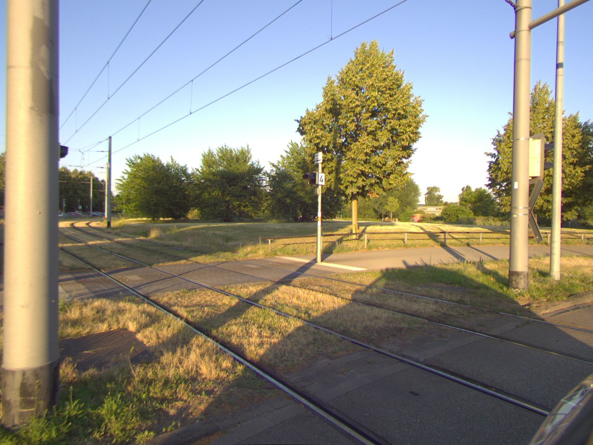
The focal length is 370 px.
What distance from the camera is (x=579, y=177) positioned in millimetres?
20355

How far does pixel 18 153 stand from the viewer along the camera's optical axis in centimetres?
233

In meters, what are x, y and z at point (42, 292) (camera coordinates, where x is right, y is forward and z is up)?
(-4.89, 6.85, -1.29)

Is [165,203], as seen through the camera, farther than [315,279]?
Yes

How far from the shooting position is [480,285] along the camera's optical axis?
8.33 m

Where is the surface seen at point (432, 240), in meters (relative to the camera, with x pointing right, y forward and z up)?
(7.12, 19.74, -0.91)

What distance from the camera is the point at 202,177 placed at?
43527mm

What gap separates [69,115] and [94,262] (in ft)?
33.5

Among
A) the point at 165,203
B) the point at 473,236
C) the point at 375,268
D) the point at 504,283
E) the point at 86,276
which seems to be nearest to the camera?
the point at 504,283

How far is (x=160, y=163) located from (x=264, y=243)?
33176 mm

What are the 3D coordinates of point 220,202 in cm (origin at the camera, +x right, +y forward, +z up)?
(-925, 4418, 236)

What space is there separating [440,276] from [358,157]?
872 centimetres

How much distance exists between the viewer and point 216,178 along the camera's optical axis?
1758 inches

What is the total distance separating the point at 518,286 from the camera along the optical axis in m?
7.78

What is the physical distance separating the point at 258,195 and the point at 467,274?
3700 cm

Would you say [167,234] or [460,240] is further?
[167,234]

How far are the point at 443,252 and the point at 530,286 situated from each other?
7433 millimetres

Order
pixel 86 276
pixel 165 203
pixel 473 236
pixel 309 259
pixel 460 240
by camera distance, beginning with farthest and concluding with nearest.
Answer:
1. pixel 165 203
2. pixel 473 236
3. pixel 460 240
4. pixel 309 259
5. pixel 86 276

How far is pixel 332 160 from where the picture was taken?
18694mm

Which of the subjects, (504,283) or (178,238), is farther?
(178,238)

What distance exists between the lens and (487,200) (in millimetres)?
77434

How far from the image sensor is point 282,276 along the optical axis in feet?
31.8

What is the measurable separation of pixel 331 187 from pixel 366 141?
3.79 m
